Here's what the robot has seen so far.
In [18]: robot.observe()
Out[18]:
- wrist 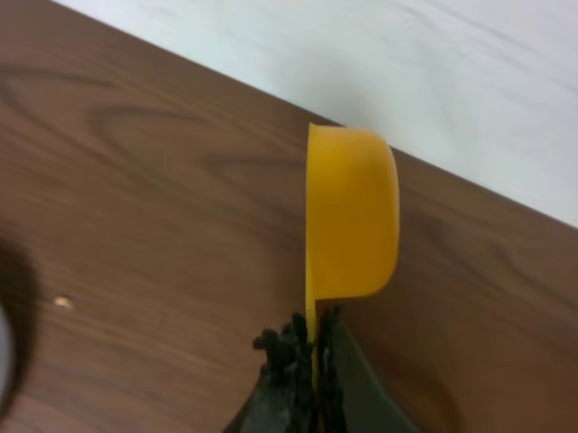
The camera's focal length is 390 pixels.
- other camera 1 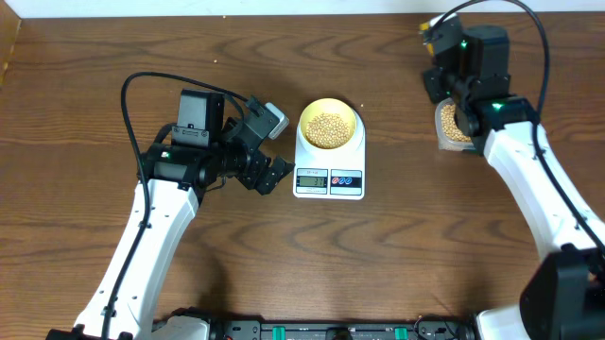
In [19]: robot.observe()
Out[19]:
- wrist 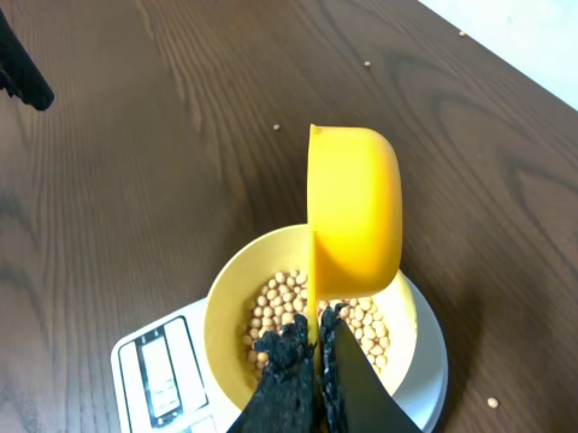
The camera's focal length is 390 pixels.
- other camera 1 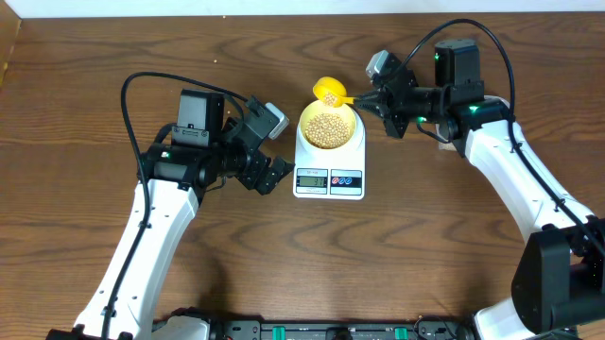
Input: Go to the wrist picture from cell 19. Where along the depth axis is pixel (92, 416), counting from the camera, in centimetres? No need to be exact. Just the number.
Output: 28
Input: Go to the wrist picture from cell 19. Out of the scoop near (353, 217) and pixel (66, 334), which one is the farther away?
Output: pixel (66, 334)
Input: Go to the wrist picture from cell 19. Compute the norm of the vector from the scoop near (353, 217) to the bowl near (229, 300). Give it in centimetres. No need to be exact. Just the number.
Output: 16
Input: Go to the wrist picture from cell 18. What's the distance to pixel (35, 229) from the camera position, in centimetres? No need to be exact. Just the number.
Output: 30
